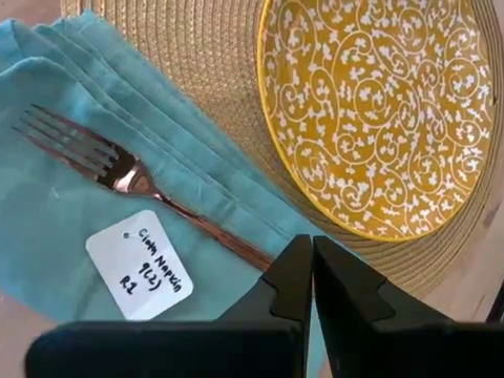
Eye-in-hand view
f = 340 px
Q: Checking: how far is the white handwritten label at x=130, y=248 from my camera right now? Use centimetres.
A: 17.2 cm
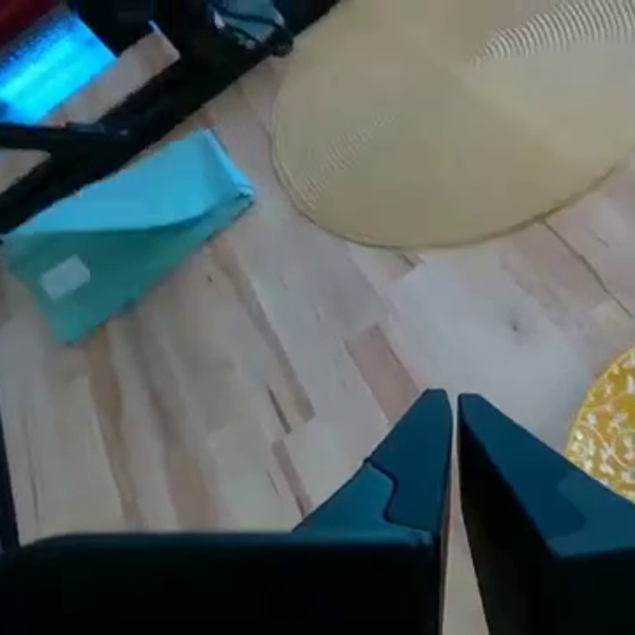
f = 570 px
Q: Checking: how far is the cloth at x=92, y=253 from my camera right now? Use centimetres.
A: 57.2 cm
